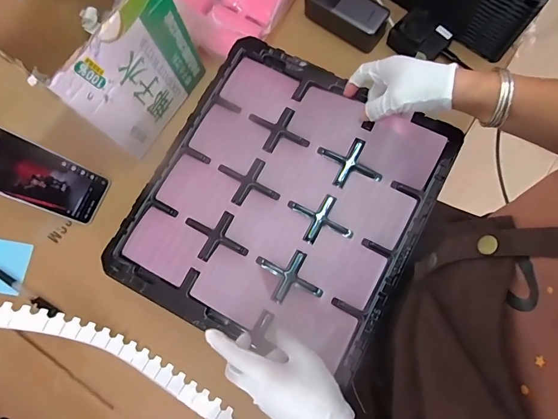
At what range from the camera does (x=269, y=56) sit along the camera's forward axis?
534mm

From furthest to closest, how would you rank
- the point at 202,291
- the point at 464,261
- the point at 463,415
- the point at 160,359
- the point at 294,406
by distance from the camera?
the point at 160,359
the point at 202,291
the point at 294,406
the point at 464,261
the point at 463,415

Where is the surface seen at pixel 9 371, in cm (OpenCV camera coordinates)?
(-37.9, 22.7, 55.0)

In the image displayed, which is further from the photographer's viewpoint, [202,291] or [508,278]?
[202,291]

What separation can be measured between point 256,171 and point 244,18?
0.283 m

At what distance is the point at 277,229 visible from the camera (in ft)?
1.599

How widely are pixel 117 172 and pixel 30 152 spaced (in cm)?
11.7

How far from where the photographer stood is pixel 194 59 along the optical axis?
58.3cm

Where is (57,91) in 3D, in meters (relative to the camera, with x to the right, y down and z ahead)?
(-0.236, -0.126, 0.416)

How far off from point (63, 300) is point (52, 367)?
104 mm

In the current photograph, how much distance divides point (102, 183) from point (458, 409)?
1.775 ft

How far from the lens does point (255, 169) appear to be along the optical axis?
1.647 ft

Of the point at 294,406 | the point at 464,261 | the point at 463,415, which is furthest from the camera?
the point at 294,406

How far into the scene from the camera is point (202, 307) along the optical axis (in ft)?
1.544

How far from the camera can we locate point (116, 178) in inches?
23.59

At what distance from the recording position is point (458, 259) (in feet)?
1.103

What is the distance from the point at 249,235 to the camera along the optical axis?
0.487 meters

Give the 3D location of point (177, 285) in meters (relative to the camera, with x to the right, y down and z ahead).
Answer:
(-0.126, 0.094, 0.480)

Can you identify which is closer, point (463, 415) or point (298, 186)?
point (463, 415)

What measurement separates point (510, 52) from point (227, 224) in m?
0.521

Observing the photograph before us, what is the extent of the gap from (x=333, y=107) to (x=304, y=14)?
0.230 meters

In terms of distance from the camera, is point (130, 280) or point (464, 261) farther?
point (130, 280)

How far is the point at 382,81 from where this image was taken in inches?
17.71
